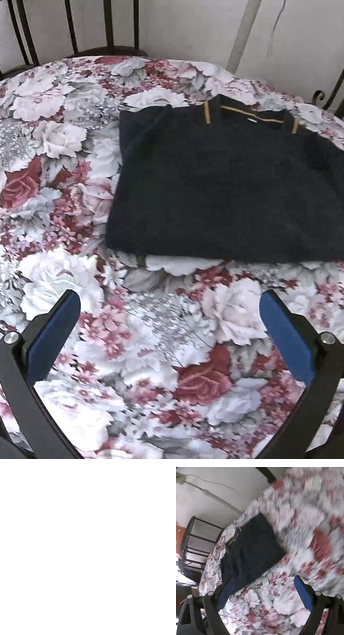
Q: Please verify whether the lens is less than 0.07 meters from the flowered cover at pixel 317,556. Reply YES or NO.
A: NO
Q: How much distance separates the camera from the surface at 267,500 (m)?
A: 0.271 meters
Q: Compute the depth of the surface at 199,566 in camera coordinates. [m]
A: 1.086 meters
Q: What's the distance between the surface at 199,566 and the flowered cover at pixel 317,556 (m)?
A: 1.498 meters
